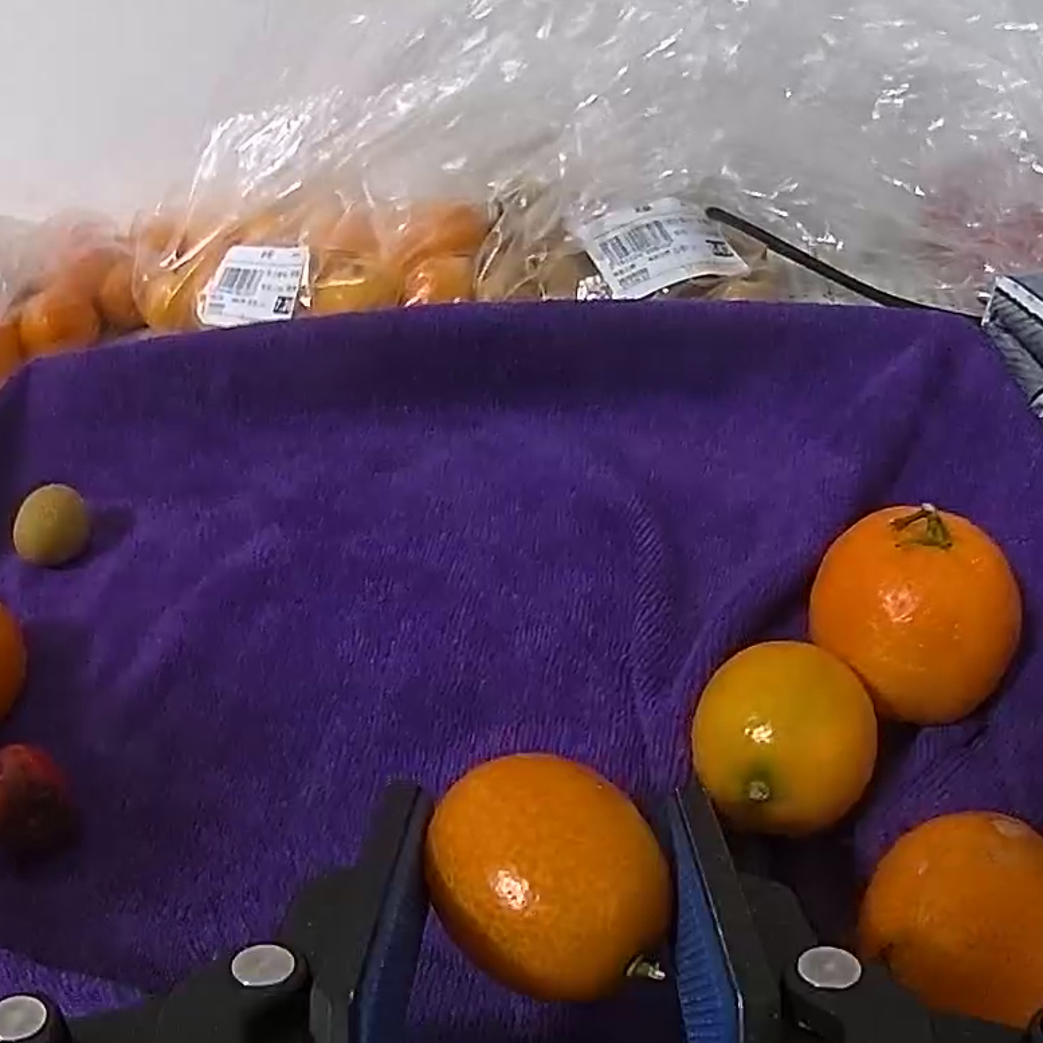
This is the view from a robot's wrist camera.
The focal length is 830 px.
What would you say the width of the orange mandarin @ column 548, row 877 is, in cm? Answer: 3.0 centimetres wide.
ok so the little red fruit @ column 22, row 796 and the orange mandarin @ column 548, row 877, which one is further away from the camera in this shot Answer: The little red fruit lies farther out.
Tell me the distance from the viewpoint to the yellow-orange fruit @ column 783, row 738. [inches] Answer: It's about 5.0 inches away.
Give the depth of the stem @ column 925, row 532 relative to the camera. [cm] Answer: Approximately 14.3 centimetres.
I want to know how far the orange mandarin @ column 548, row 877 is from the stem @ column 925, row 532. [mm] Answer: 96 millimetres
